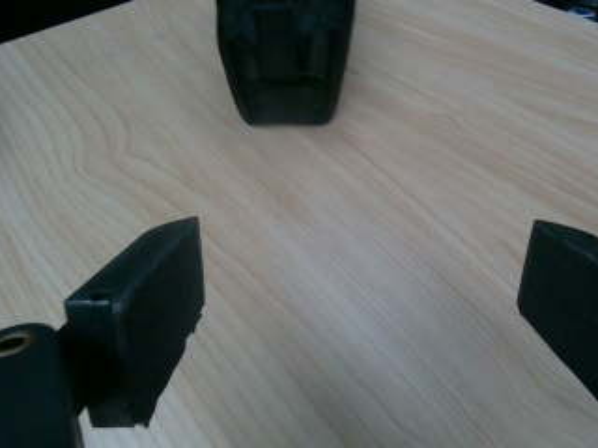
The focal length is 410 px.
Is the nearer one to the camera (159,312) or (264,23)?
(159,312)

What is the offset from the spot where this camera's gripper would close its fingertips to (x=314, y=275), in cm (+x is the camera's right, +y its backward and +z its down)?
(-0.7, -7.5, 1.7)

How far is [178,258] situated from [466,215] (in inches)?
6.43

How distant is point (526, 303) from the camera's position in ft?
0.29

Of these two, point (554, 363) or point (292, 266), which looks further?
point (292, 266)

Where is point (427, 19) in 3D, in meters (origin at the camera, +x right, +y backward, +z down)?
(0.108, -0.335, -0.173)

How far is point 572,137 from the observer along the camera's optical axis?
235 millimetres

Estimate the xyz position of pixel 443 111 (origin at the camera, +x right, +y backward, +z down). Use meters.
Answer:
(0.094, -0.257, -0.073)

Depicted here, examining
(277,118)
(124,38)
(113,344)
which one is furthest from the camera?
(124,38)

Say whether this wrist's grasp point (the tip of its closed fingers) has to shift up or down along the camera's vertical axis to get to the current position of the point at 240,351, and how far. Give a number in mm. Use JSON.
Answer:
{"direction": "down", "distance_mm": 46}

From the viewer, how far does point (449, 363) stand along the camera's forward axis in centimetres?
15.7

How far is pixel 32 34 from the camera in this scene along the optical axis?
354mm

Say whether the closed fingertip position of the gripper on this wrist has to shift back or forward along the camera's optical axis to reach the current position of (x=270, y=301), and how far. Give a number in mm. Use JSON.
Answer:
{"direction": "forward", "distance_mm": 69}

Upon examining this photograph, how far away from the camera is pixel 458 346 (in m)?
0.16

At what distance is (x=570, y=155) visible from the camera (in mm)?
225

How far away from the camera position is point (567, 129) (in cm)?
23.9

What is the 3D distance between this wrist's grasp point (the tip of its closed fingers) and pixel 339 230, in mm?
91

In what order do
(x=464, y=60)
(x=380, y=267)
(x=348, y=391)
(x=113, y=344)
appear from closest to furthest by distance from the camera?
1. (x=113, y=344)
2. (x=348, y=391)
3. (x=380, y=267)
4. (x=464, y=60)

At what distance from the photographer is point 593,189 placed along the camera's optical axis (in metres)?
0.21

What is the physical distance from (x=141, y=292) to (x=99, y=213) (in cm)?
17.1

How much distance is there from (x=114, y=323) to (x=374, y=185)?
0.574 ft

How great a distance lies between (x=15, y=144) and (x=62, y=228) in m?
0.09

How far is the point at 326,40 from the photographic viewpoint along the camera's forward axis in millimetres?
212

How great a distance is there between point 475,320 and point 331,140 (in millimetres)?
131

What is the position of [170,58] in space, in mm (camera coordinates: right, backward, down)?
(-97, -315, -127)

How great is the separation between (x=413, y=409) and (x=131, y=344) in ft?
0.39

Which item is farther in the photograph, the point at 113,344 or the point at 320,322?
the point at 320,322
